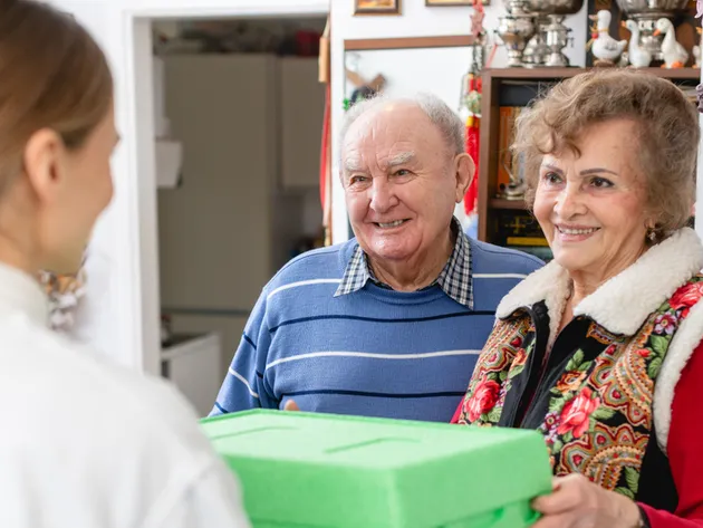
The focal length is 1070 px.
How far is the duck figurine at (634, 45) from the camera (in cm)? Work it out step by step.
Edges: (631, 19), (635, 68)
True size ≈ 16.3 cm
Size in pixels = √((635 - 631)² + (68 - 19)²) = 49 px
Distance = focal length × true size / size in pixels = 1070 × 16.3 / 49 = 355.9 cm
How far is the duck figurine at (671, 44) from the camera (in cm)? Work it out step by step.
Edges: (663, 17), (678, 68)
True size ≈ 17.5 cm
Size in pixels = √((678 - 663)² + (68 - 17)²) = 53 px
Distance = focal length × true size / size in pixels = 1070 × 17.5 / 53 = 353.3 cm
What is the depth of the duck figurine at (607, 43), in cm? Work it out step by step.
Edges: (608, 10), (597, 64)
True size ≈ 18.9 cm
Size in pixels = √((608 - 597)² + (64 - 10)²) = 55 px
Distance = focal length × true size / size in pixels = 1070 × 18.9 / 55 = 367.7 cm
